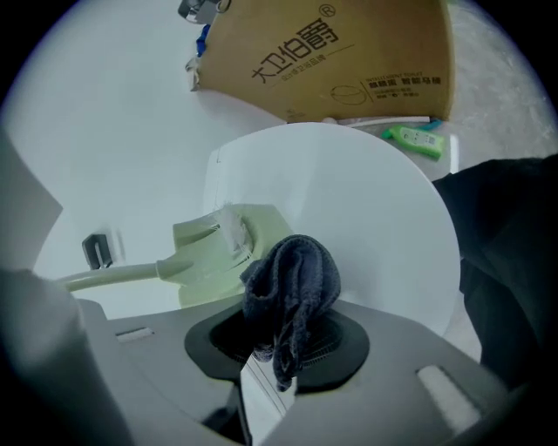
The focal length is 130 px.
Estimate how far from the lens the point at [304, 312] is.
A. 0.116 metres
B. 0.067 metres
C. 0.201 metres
B
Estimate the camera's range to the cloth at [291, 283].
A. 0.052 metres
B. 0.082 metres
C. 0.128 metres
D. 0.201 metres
B
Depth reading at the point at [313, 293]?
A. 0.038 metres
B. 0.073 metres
B
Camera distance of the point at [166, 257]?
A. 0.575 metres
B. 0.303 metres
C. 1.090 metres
A
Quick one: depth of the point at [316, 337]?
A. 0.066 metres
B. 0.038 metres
A
